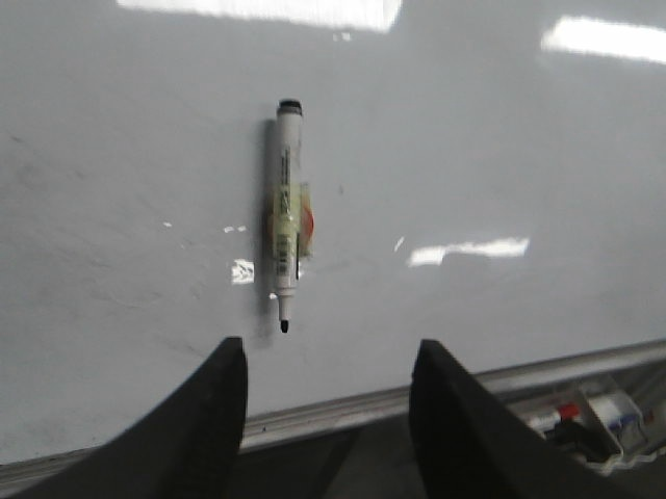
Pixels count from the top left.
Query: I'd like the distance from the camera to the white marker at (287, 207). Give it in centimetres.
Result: 29.5
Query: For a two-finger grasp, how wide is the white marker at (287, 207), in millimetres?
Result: 16
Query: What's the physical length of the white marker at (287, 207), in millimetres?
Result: 136
